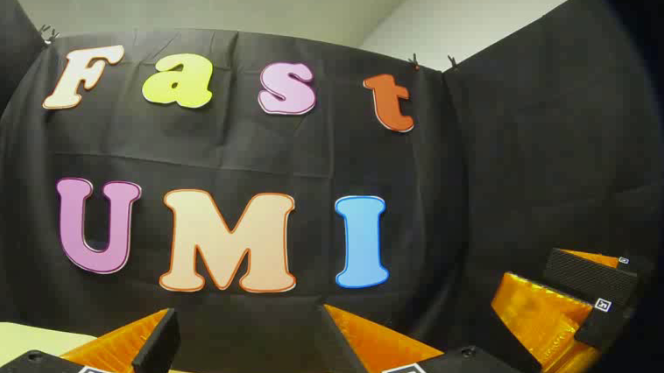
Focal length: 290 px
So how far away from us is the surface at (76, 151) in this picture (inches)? 21.3 in
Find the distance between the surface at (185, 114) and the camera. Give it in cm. 70.0 cm
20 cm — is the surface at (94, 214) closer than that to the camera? no
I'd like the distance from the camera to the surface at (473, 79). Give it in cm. 93.8 cm
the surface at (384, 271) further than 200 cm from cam no
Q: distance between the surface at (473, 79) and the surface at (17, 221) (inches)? 66.9 in
